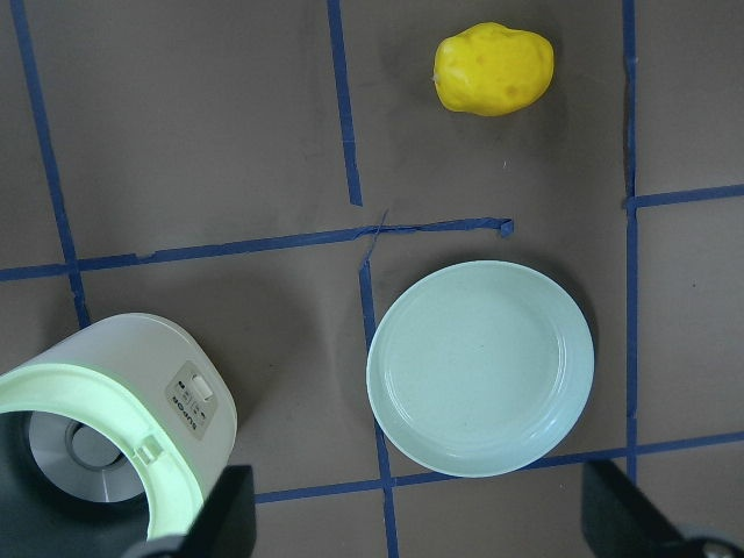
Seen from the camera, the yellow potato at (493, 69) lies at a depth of 15 in.
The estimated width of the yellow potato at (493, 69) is 4 in.
